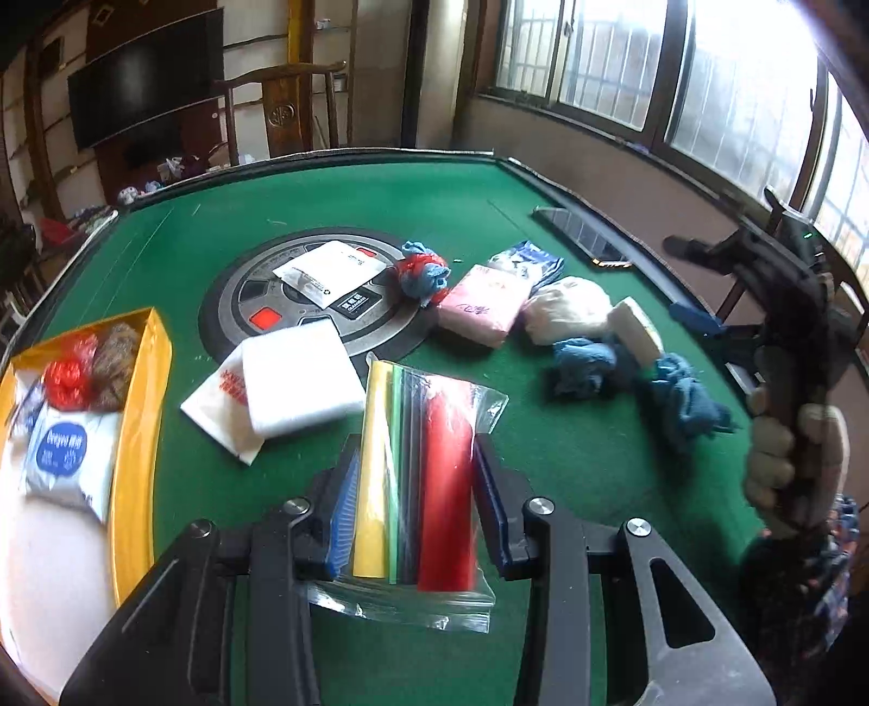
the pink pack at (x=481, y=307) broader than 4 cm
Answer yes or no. Yes.
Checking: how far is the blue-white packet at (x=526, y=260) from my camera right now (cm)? 30.8 cm.
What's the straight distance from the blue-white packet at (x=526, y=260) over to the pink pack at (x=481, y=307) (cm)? Just about 9.8 cm.
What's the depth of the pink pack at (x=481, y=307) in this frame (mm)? 253 mm from the camera.
